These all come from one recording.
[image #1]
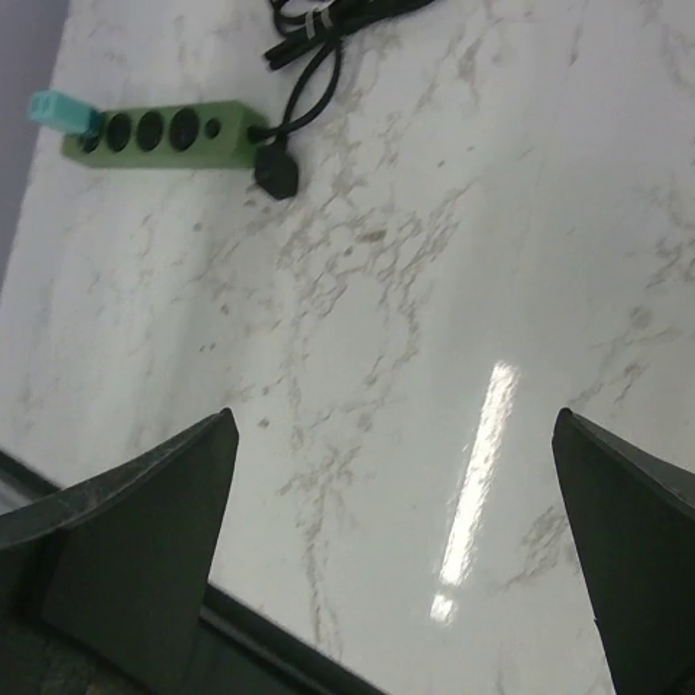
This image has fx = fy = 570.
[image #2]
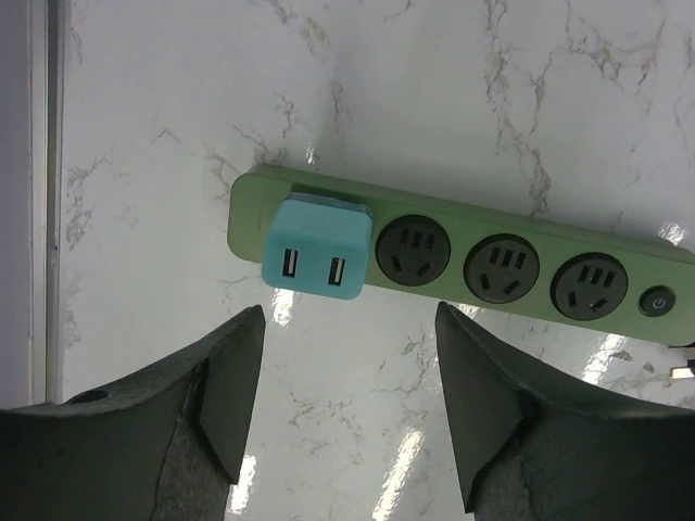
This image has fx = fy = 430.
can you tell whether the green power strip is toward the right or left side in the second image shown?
right
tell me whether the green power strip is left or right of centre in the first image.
left
